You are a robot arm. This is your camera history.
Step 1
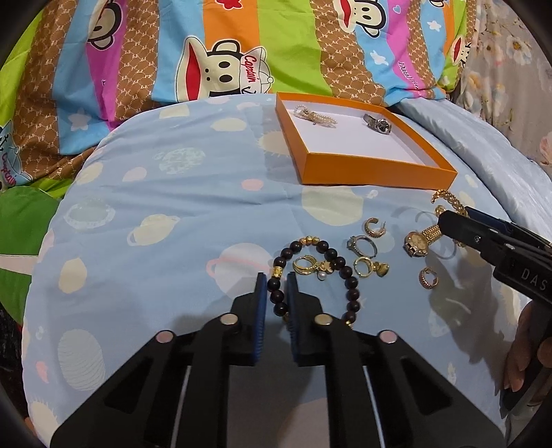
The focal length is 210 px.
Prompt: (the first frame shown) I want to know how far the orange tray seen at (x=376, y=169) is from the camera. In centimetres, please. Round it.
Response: Roughly 18 cm

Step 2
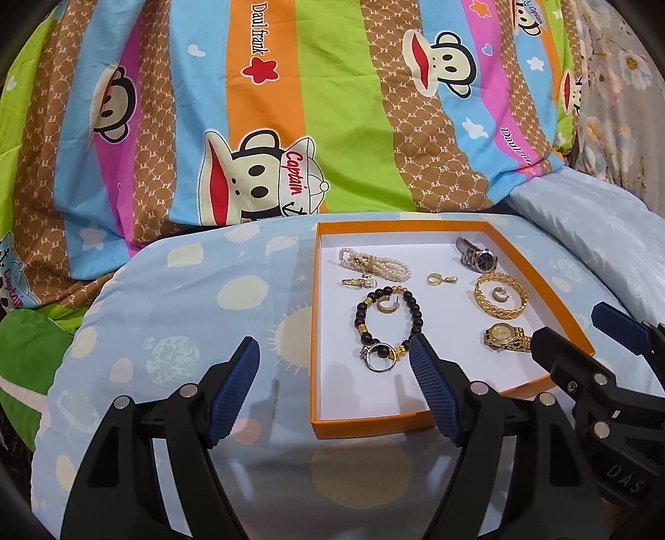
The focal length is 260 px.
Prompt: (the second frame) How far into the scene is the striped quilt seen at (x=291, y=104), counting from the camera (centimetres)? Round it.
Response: Roughly 37 cm

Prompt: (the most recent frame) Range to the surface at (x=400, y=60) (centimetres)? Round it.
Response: Roughly 38 cm

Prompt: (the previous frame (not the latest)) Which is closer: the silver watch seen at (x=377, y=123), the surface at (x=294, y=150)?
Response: The surface at (x=294, y=150)

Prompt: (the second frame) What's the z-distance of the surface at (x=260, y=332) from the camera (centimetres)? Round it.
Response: Roughly 19 cm

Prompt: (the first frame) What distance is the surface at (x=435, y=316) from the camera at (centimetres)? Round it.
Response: Roughly 11 cm

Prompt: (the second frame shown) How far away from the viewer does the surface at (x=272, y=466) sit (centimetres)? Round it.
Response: Roughly 11 cm

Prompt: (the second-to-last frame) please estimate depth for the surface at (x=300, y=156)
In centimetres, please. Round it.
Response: Roughly 18 cm

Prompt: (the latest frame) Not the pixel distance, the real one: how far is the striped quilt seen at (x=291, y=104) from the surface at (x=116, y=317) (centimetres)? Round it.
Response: Roughly 41 cm

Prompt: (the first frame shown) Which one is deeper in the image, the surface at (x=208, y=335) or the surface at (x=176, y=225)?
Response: The surface at (x=176, y=225)

